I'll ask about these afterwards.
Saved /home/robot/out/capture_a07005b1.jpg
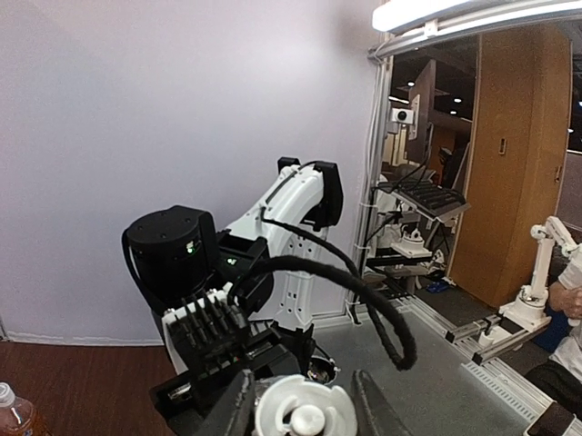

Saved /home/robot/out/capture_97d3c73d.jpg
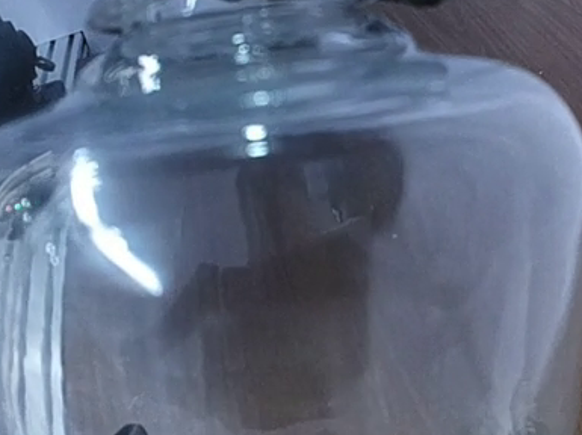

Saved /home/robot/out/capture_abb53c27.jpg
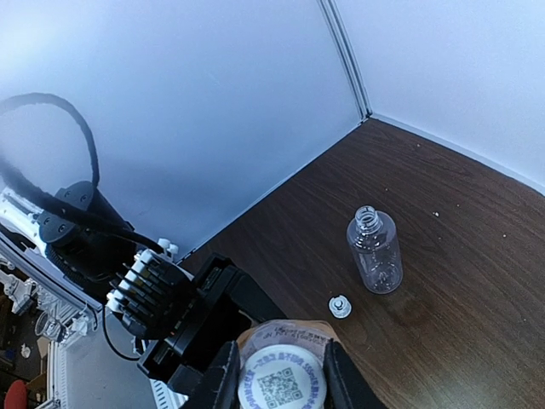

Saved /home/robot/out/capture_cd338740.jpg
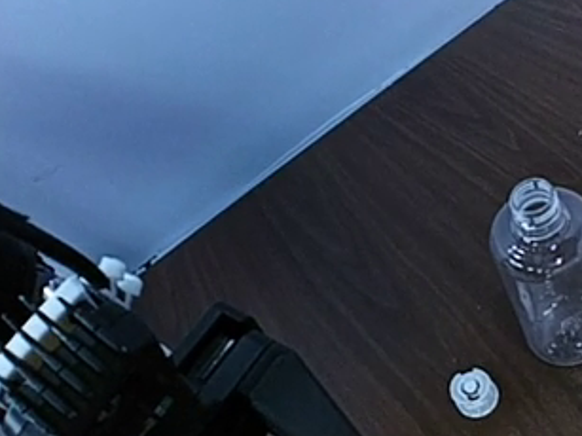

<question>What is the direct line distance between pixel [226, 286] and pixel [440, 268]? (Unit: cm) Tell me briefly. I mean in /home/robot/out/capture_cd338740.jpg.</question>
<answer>Somewhere around 22.6 cm.</answer>
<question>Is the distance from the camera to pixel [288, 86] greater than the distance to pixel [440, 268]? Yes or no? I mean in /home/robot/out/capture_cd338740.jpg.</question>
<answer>Yes.</answer>
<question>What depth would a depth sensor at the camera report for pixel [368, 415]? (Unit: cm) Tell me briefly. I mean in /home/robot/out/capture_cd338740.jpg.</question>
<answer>Around 49.8 cm.</answer>
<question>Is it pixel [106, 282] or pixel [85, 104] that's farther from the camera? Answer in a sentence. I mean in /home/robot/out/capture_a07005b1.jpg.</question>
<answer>Pixel [106, 282] is more distant.</answer>
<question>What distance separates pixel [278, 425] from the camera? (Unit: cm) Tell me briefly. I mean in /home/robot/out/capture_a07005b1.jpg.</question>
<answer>Maybe 7.6 cm.</answer>
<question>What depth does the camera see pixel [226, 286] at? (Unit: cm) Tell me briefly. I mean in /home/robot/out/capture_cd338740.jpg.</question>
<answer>Around 65.9 cm.</answer>
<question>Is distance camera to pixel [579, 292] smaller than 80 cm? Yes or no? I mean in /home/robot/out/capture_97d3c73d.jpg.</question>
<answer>Yes.</answer>
